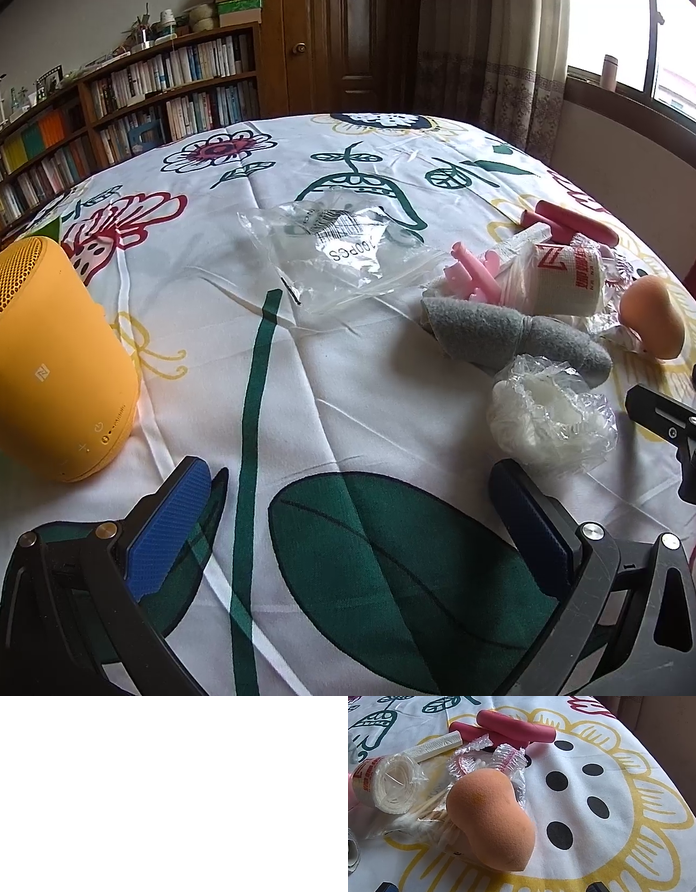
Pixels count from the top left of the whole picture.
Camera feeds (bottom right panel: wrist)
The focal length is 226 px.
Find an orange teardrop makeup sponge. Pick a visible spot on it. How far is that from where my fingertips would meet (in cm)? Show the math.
Where the fingertips would meet: pixel (495, 880), depth ≈ 12.9 cm
Orange teardrop makeup sponge: pixel (488, 820), depth ≈ 10.6 cm
Forward = object depth − fingertip depth = 10.6 − 12.9 = -2.3 cm
Right of the fingertips ≈ -0.4 cm
Down from the fingertips ≈ -3.6 cm
Total distance = √(forward² + right² + down²) = √((-2.3)² + (-0.4)² + (-3.6)²) = 4.3 cm
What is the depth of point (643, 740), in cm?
100.8
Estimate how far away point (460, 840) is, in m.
0.13
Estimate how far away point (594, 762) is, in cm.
17.7
